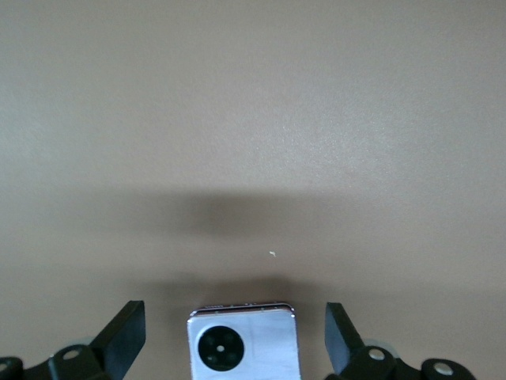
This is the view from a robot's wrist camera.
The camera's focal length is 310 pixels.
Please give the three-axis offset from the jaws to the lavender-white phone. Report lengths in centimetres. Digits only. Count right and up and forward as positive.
0.2, -4.3, 3.6
